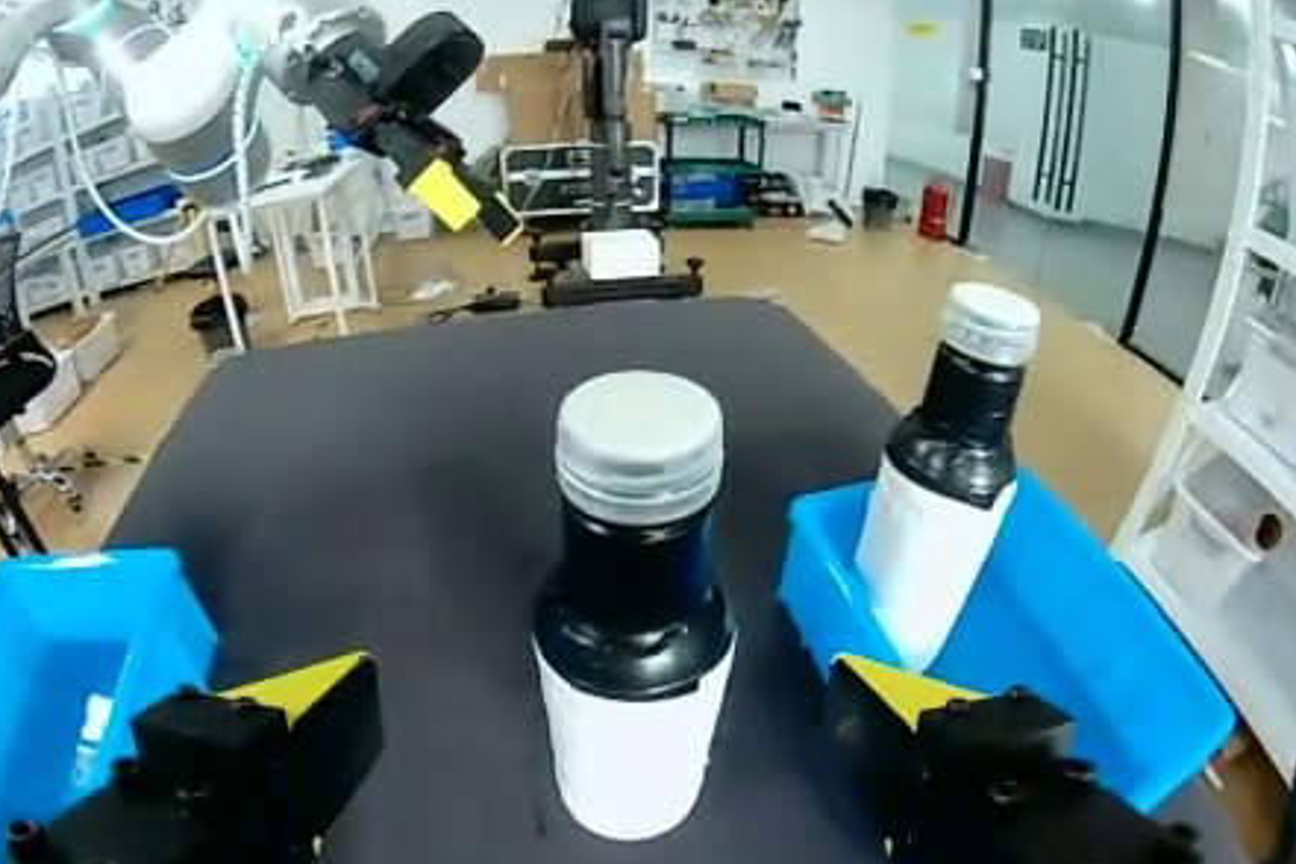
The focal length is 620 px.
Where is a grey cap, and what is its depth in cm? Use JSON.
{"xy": [642, 436], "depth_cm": 13.7}
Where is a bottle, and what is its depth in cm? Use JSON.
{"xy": [947, 468], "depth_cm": 22.9}
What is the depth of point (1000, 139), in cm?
312.7
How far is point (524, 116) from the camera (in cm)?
346.8
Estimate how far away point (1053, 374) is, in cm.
222.7
